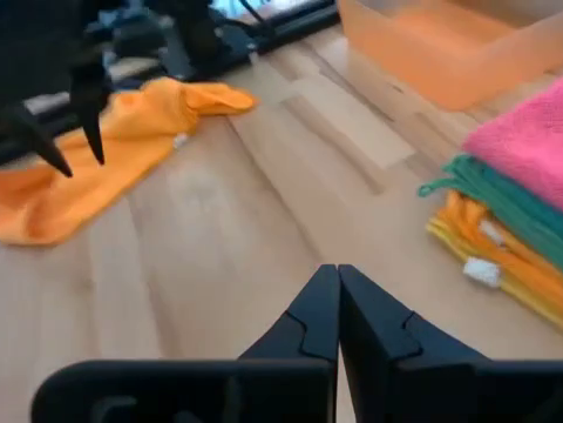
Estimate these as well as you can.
- What's the 3D distance the spot at (x=443, y=333) to the spot at (x=538, y=68)? No need to be exact.
- 43cm
- What's the 3D distance the spot at (x=400, y=321) to the spot at (x=298, y=127)? No need to be exact.
- 37cm
- What's the 3D distance the spot at (x=2, y=335) to the spot at (x=228, y=45)? No need to be exact.
- 43cm
- Quick one: depth of the spot at (x=2, y=335)? No need to be exact.
- 32cm
- Is distance camera to the spot at (x=298, y=127) smaller than 65cm? Return a boolean.
- true
- Please report the distance between the lens and the spot at (x=228, y=45). No need to be exact.
- 54cm
